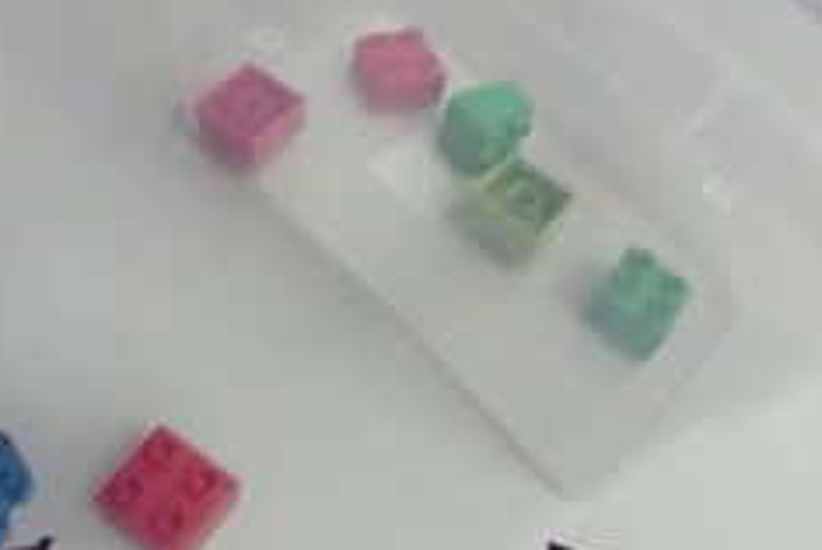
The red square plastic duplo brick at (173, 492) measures 34 mm across.
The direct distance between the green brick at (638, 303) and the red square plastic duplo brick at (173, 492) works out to 141 mm.
